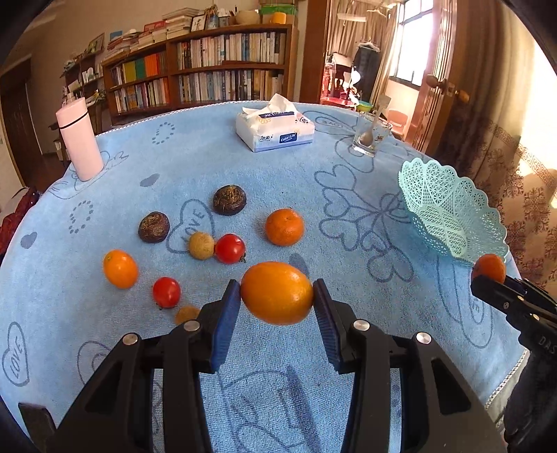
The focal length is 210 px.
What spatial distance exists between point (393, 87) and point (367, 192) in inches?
170.32

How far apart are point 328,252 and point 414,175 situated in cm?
21.2

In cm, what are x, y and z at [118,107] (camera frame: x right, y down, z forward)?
(-142.5, -110.6, 130.2)

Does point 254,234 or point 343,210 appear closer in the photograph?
point 254,234

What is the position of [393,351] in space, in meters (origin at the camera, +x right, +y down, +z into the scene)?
(0.045, 0.047, 0.064)

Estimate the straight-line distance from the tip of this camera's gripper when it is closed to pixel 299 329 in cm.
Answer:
6.7

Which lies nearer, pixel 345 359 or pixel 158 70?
pixel 345 359

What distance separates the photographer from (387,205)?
286 millimetres

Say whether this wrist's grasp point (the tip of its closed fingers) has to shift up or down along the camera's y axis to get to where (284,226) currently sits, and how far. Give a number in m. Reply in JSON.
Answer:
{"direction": "up", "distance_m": 0.038}

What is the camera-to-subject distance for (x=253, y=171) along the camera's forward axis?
306 millimetres

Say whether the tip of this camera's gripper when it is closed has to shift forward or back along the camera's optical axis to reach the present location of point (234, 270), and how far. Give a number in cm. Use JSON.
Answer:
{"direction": "forward", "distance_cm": 7.3}

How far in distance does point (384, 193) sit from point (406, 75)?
3.968 meters

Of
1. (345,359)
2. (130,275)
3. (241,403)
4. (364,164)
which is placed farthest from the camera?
(364,164)

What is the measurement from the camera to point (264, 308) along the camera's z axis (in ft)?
0.358

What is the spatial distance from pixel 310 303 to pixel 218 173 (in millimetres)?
245

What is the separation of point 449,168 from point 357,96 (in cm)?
355.9

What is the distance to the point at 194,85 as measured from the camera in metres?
1.147

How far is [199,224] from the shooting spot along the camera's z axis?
0.781 feet

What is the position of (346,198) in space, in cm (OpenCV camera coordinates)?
(9.7, -4.4, 28.4)

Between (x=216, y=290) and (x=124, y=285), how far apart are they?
93 mm

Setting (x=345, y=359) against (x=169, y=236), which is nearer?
(x=345, y=359)

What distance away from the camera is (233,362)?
0.479 feet

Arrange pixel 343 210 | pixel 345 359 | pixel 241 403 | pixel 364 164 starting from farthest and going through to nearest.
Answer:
pixel 364 164 → pixel 343 210 → pixel 241 403 → pixel 345 359

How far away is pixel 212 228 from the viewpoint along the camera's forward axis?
0.236 m

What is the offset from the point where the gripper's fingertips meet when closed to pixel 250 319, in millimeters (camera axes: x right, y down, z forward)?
(-22, 43, 42)

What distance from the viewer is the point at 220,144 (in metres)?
0.360

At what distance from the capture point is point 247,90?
3.708 ft
